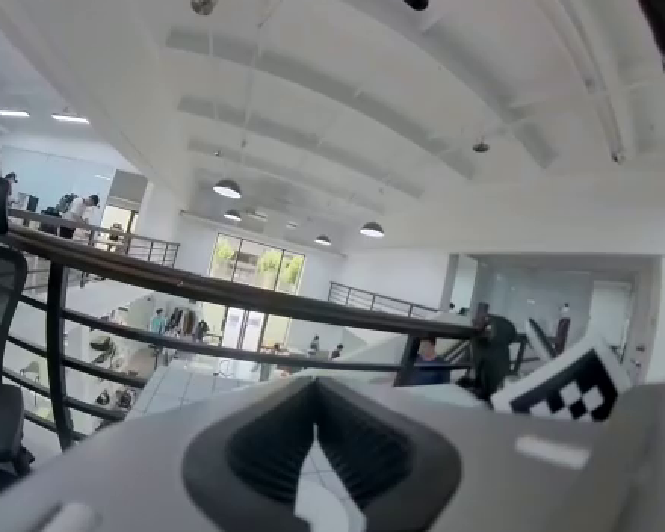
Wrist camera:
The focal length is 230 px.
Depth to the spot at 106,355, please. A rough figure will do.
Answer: Its depth is about 274 centimeters.
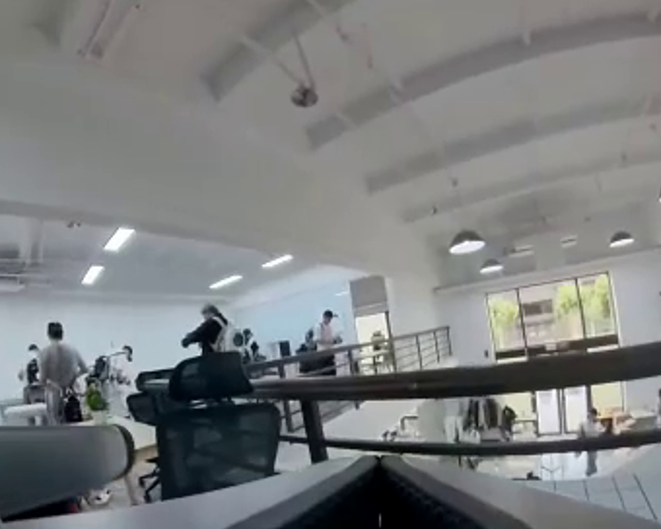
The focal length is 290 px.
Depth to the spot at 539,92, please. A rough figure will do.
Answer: Its depth is about 288 centimeters.
